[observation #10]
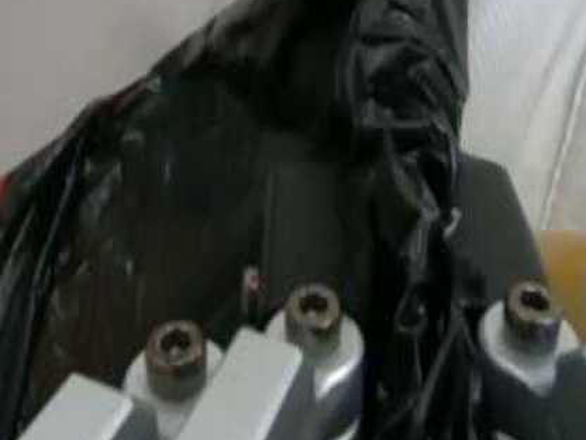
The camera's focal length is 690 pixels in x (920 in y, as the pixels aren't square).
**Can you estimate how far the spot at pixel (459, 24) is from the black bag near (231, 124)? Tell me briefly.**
~1.6 inches

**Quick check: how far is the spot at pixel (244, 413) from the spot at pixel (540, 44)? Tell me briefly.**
Roughly 3.9 inches in a straight line.

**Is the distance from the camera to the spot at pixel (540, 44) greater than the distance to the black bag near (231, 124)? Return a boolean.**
True

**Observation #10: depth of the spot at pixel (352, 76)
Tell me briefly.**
About 4.0 inches from the camera.

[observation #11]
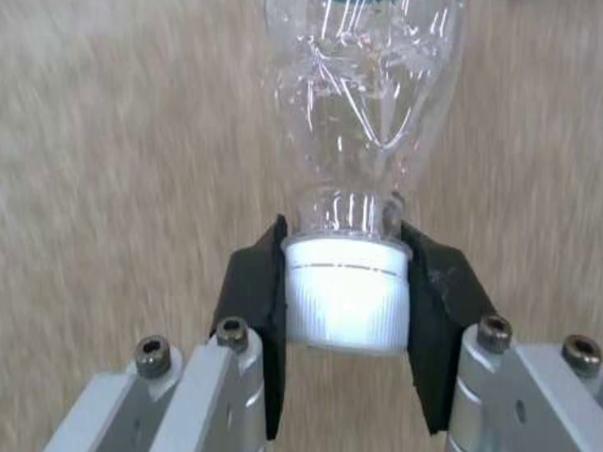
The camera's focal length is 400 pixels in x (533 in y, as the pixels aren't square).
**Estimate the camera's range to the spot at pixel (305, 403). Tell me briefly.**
Around 7.8 inches.

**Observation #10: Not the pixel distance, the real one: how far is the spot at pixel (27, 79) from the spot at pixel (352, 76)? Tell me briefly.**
Best guess: 20.5 inches.

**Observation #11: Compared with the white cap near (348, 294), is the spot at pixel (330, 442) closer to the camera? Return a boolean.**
False

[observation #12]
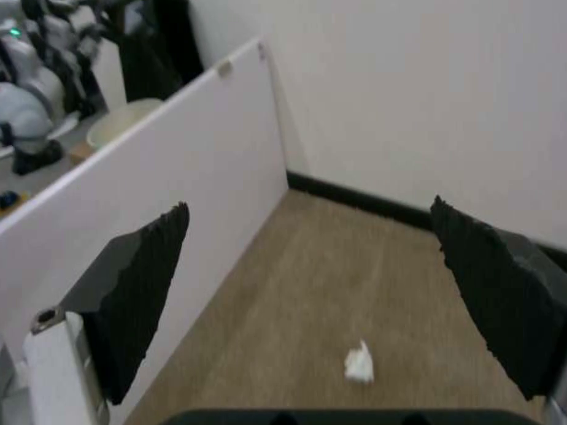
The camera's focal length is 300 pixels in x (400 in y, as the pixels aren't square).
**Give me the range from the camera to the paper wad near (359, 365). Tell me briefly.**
24.1 inches.

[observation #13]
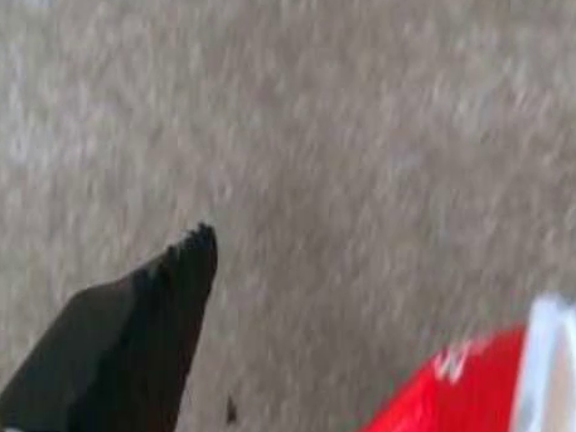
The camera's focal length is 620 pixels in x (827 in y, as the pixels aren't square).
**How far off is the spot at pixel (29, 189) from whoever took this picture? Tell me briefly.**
Maybe 8.8 inches.

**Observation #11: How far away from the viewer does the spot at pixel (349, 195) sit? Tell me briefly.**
The camera is 4.3 inches from the spot at pixel (349, 195).

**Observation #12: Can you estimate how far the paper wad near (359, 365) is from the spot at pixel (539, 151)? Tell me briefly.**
Straight line: 19.2 inches.

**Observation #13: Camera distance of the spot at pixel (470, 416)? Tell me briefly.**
5.6 inches, roughly.

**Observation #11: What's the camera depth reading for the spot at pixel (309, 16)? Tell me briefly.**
Approximately 4.3 inches.

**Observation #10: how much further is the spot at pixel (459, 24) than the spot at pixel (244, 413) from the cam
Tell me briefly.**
1.3 inches farther.

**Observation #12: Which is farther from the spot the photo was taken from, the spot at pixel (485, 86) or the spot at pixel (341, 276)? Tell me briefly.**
The spot at pixel (341, 276) is further.

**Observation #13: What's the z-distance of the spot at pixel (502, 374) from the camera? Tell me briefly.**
It's about 5.4 inches away.

